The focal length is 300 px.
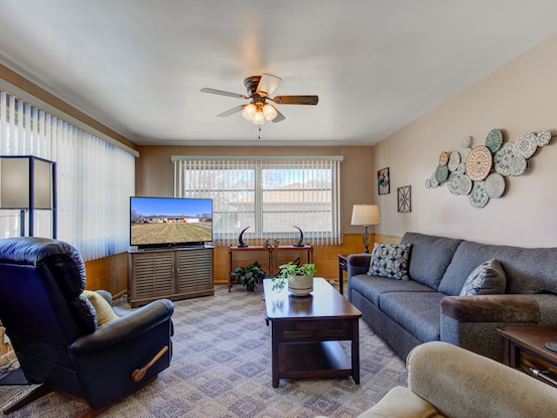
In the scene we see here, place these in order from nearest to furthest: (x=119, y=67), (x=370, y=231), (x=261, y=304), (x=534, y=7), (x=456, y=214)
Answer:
(x=534, y=7), (x=119, y=67), (x=456, y=214), (x=261, y=304), (x=370, y=231)

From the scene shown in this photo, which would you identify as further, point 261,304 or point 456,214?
point 261,304

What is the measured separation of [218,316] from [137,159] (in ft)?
10.2

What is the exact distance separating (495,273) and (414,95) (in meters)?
1.98

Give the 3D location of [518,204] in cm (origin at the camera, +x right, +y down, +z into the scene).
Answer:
(196, -3, 250)

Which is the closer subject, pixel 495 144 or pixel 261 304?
pixel 495 144

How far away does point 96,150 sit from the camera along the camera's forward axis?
369 centimetres

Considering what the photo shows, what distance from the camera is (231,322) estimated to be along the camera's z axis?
3.33 meters

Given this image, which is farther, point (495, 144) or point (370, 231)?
point (370, 231)

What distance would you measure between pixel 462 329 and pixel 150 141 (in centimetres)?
482

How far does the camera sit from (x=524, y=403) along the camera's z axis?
0.93 metres

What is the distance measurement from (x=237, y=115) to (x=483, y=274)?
118 inches

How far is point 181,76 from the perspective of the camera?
105 inches

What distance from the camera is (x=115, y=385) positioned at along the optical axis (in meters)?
1.79

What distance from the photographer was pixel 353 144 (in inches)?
211

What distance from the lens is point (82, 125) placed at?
3.32m

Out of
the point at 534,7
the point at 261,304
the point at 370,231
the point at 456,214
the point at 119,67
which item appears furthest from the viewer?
the point at 370,231

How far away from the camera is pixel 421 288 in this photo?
2.98 meters

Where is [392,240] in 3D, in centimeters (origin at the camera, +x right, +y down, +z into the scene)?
(178, 49, 475)

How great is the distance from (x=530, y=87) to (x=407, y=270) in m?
2.00

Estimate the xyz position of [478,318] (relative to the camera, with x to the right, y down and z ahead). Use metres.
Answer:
(1.20, 0.66, 1.83)

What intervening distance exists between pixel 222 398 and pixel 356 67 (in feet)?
9.01

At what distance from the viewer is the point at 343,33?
6.89 feet
